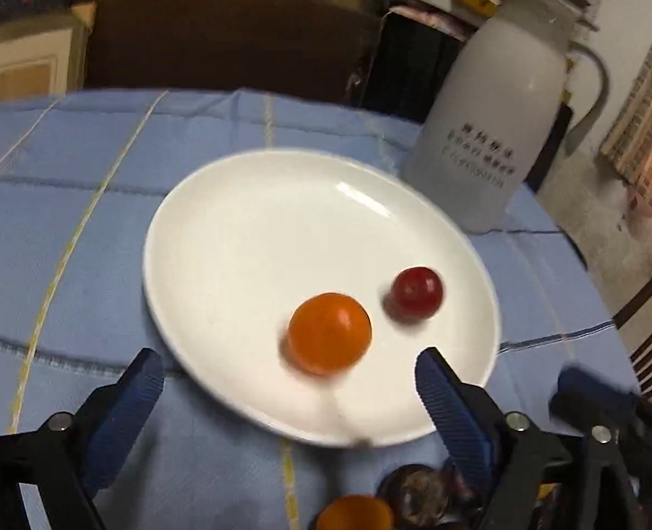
- From where this photo was taken, how far away is the white plate at (207, 230)? Measure in centimetres. Answer in JSON.
- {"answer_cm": 23.4}
- Pixel (341, 434) vs pixel (293, 380), which is nearer the lens? Answer in JSON.
- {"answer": "pixel (341, 434)"}
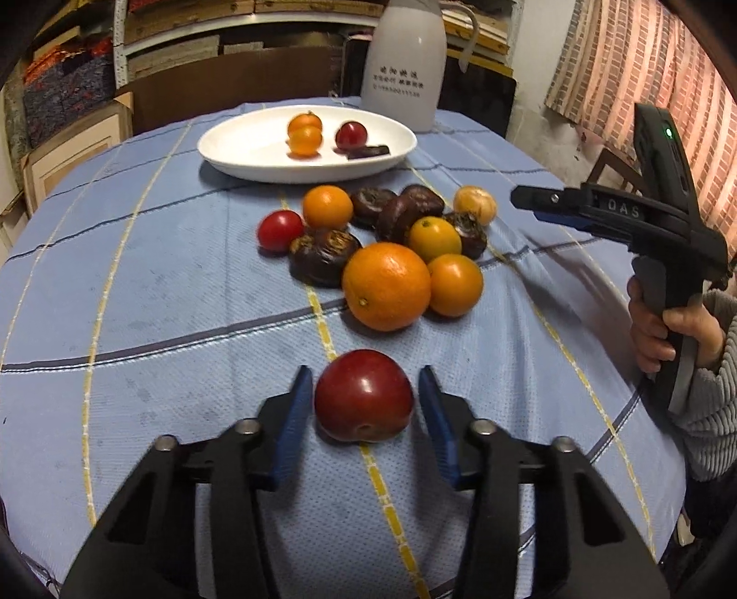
- From where this photo was taken, how far away is the white plate at (240, 152)? Measure in centimetres. Answer in JSON.
- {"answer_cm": 28.2}
- Pixel (301, 492) vs the smaller orange fruit at (455, 285), which is nearer the lens? Answer in JSON.
- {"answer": "pixel (301, 492)"}
